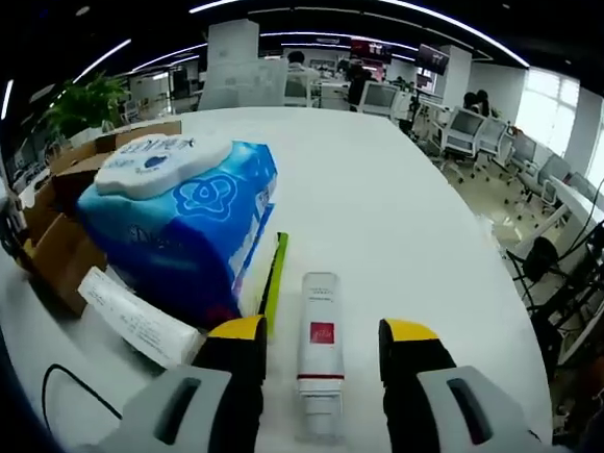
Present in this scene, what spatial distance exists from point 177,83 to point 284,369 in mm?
6594

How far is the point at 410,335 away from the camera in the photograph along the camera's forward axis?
81 mm

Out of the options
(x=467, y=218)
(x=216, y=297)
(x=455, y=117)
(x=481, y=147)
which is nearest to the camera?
(x=216, y=297)

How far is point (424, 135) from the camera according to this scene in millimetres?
2642

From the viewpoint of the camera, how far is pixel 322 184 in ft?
1.112

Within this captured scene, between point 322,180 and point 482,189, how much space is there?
2956mm

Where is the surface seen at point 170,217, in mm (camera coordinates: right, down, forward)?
(-61, -4, 88)

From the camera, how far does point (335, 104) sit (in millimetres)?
2649

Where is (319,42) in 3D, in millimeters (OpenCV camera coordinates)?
(363, -4654, 4073)

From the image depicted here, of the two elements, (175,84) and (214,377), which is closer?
(214,377)

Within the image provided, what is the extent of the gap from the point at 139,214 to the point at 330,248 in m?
0.188

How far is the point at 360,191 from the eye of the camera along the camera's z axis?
1.076ft

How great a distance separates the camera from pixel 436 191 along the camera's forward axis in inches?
13.64

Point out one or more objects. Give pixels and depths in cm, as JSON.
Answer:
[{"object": "counter", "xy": [403, 207], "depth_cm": 29.9}]

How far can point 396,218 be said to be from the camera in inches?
11.01

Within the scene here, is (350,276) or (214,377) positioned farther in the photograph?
(350,276)

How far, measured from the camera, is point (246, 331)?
0.286 feet

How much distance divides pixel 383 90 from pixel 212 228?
2.810 meters
